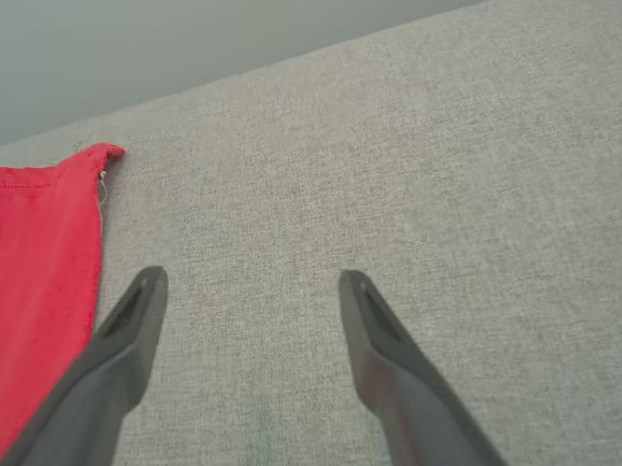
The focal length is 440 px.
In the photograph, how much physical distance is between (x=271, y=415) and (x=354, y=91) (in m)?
0.202

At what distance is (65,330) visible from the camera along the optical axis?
212 millimetres

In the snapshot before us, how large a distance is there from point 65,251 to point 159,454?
130 millimetres

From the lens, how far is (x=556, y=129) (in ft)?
0.786

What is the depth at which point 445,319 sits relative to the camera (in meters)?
0.192

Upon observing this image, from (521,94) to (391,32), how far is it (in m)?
0.113

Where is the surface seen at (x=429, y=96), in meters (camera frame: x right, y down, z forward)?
(0.068, -0.079, 0.269)

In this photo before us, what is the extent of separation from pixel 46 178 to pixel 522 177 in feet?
0.962

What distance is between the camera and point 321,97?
0.289m

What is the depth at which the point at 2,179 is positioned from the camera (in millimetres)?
282

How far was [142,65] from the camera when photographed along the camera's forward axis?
52.1 cm

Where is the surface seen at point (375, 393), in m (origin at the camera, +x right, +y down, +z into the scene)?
(0.012, 0.031, 0.087)

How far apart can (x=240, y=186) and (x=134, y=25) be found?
0.348 metres

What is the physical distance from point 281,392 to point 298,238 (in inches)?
3.03

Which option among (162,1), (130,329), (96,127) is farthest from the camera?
(162,1)

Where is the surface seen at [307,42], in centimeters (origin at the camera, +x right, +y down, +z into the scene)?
(-0.5, -22.2, 51.6)

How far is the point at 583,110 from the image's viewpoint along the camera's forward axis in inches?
9.62

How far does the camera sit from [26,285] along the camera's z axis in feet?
0.774

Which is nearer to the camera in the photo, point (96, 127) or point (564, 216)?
point (564, 216)

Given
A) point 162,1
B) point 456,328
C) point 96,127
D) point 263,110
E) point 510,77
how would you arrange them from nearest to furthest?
point 456,328 → point 510,77 → point 263,110 → point 96,127 → point 162,1

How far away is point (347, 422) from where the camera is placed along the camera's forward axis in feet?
0.573

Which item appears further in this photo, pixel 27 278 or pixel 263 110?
pixel 263 110

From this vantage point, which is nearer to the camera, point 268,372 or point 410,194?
point 268,372
